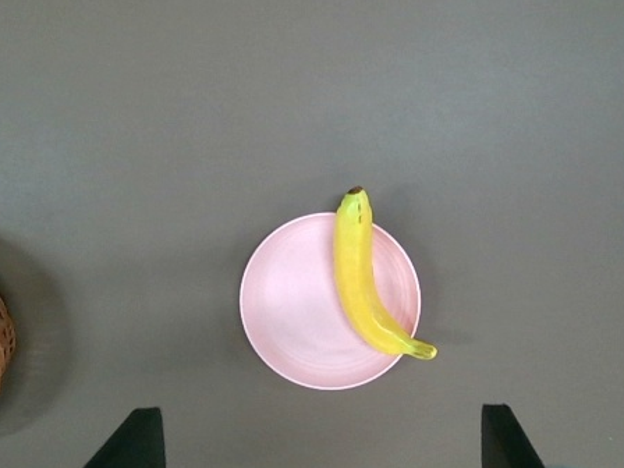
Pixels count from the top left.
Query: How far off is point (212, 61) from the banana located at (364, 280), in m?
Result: Approximately 0.289 m
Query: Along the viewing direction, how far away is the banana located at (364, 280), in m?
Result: Approximately 0.565 m
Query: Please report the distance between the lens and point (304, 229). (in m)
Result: Approximately 0.595 m
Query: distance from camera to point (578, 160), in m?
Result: Approximately 0.569 m
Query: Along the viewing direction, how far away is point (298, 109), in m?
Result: Approximately 0.591 m
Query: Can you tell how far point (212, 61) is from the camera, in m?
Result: Approximately 0.594 m
